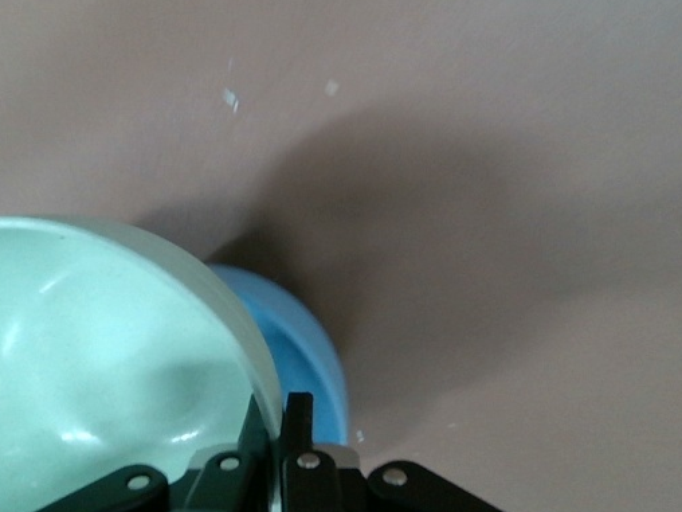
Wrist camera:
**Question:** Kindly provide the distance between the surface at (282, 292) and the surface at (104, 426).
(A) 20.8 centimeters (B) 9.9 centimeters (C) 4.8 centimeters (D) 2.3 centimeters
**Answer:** B

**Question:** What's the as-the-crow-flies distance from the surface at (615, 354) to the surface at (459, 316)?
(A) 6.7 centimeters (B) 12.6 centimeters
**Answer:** A

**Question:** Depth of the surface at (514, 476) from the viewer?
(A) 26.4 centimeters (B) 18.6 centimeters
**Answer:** A

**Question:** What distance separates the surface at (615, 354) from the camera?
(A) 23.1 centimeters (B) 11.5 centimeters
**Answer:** A

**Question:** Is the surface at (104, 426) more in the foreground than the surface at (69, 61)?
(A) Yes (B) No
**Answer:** A

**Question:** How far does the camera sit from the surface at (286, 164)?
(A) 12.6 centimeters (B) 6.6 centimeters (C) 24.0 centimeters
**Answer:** C

